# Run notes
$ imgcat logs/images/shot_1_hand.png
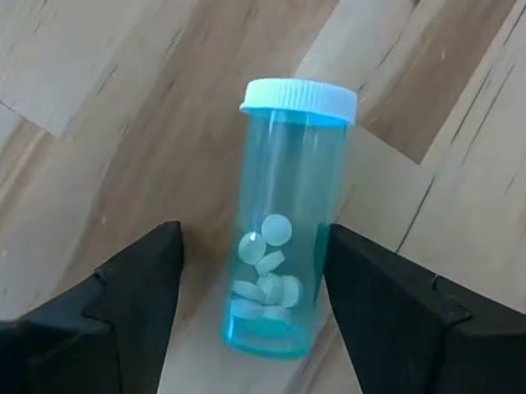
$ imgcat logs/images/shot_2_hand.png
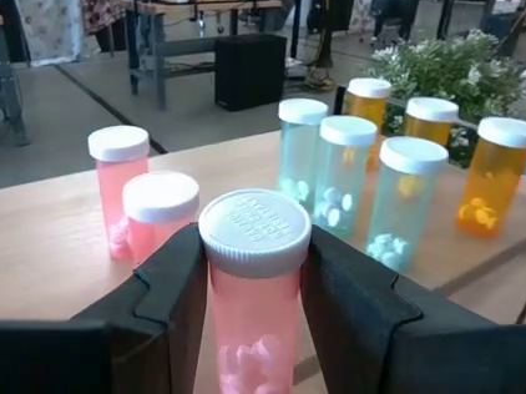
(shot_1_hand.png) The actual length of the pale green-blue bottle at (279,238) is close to 0.066 m.
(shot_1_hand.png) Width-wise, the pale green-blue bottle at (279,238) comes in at 0.024 m.
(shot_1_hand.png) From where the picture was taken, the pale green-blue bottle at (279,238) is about 0.098 m away.
